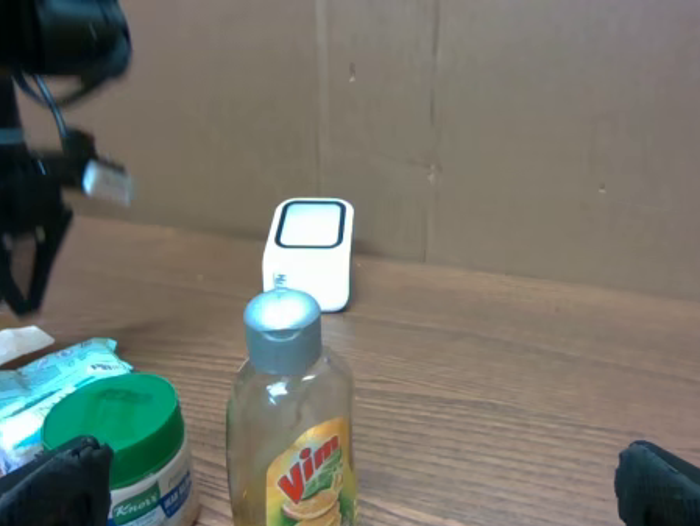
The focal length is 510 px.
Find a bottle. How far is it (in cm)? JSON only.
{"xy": [292, 469], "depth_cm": 21.2}
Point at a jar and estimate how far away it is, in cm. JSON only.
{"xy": [122, 411], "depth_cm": 26.2}
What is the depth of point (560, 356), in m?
0.460
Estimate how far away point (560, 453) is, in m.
0.351
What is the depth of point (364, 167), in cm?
63.5
